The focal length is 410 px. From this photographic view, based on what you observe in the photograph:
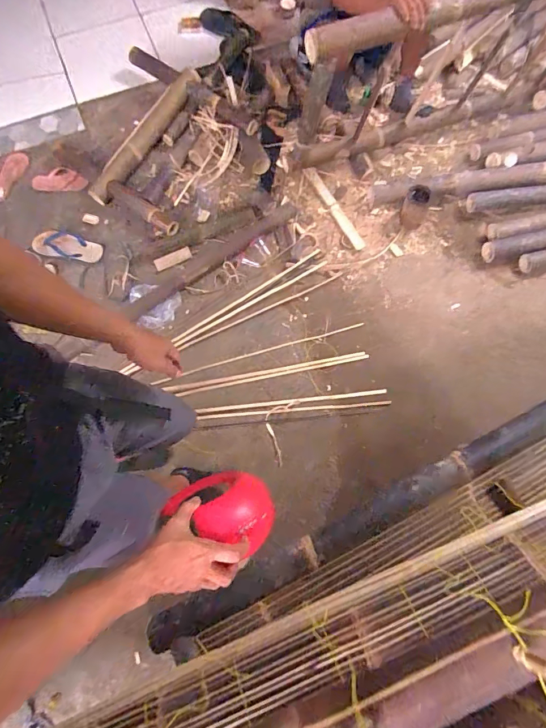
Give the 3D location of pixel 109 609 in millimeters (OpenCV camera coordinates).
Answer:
(-196, 294, 485)

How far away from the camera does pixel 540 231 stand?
1.64 meters

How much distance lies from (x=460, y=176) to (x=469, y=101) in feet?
1.47

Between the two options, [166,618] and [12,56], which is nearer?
[166,618]

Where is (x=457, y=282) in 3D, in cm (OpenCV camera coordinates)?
(75.2, -33.0, 165.0)

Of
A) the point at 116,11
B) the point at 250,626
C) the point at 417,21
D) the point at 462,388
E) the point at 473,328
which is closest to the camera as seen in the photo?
the point at 250,626

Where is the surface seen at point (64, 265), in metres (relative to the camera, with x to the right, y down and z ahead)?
(-0.829, -0.390, 1.613)

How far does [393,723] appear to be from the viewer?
16.63 inches

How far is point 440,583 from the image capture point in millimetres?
871

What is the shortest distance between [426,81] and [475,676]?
228.7 centimetres

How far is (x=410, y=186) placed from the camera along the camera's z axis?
1.68 m

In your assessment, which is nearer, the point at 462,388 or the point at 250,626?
the point at 250,626

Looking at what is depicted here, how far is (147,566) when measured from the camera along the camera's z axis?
52.9 centimetres

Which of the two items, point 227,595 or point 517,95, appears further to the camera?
point 517,95

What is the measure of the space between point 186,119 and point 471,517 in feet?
6.04

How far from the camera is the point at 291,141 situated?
1790 mm

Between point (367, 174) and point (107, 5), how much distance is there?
147.7cm

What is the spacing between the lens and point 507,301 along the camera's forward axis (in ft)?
5.74

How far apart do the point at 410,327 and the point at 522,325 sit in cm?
51.1

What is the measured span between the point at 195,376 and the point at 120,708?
0.95 meters

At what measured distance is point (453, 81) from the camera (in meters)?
1.90

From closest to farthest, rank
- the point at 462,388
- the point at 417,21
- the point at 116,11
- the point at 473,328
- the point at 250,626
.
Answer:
1. the point at 250,626
2. the point at 417,21
3. the point at 462,388
4. the point at 473,328
5. the point at 116,11

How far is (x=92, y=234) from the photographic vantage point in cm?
166.9
